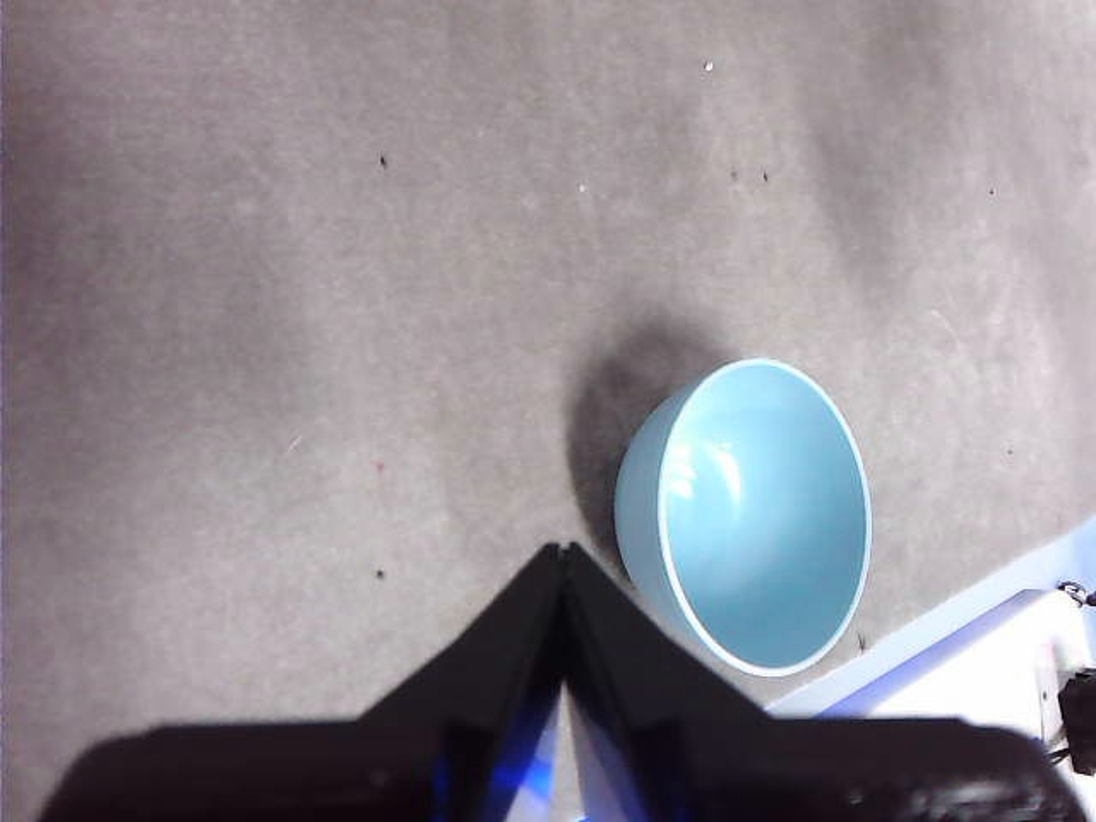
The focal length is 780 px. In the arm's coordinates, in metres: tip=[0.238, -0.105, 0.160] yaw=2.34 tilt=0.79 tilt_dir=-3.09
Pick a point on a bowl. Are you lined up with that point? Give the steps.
Bowl: pixel (745, 516)
Spot straight below the gripper: (300, 589)
Gap right in the image ≈ 0.195 m
Gap up in the image ≈ 0.029 m
Image right, in the arm's axes = (cos(yaw), sin(yaw)) = (cos(2.34), sin(2.34)) = (-0.696, 0.718)
Image up, in the arm's axes = (-sin(yaw), cos(yaw)) = (-0.718, -0.696)
Move = gap right * image right + gap up * image up = 0.195 * (-0.696, 0.718) + 0.029 * (-0.718, -0.696) = (-0.157, 0.120) m
New position = tip + move = (0.238, -0.105) + (-0.157, 0.120) = (0.081, 0.015) m
Length of the move = sqrt((-0.157)^2 + 0.120^2) = 0.198 m
Lined up (within 0.02 m)? 0.198 >= 0.02, so no
